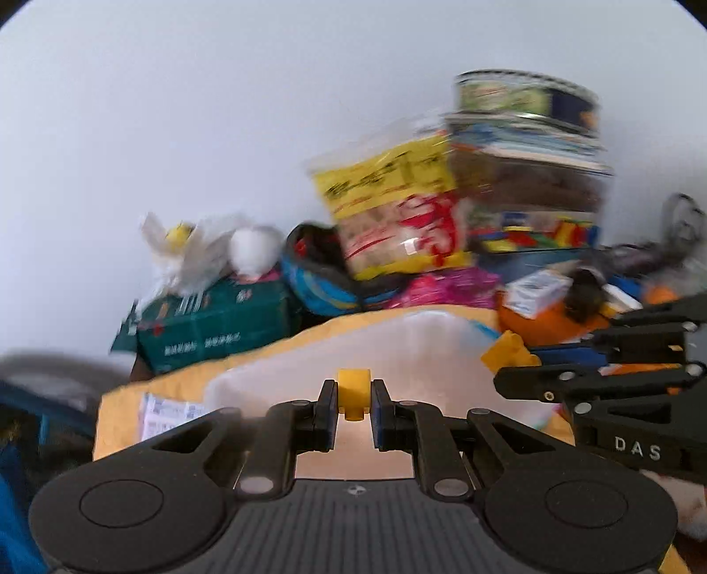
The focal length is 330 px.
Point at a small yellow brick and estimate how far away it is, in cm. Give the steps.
Location: (354, 390)
Edge pixels: (353, 368), (353, 421)
Size in the image = 421 − 368 = 53 px
True size ≈ 2.3 cm
Distance = focal length × true size / size in the image = 330 × 2.3 / 53 = 14.3 cm
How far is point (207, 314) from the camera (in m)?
0.476
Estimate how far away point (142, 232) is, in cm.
33.7
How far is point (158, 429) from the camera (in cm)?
33.5
